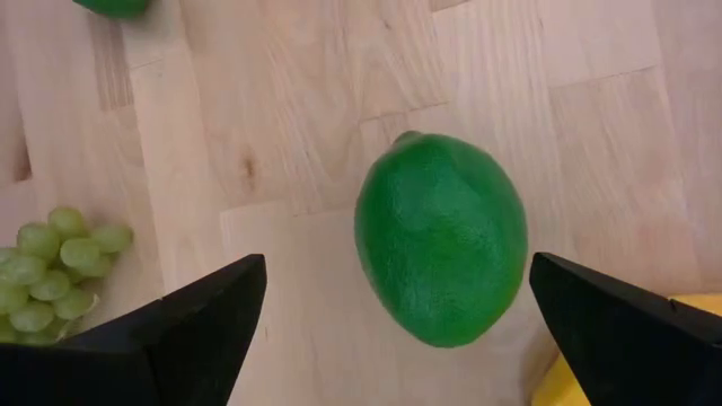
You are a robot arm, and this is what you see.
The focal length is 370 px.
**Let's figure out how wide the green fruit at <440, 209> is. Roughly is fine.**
Roughly 72 mm.

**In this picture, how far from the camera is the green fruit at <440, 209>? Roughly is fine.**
Roughly 125 mm.

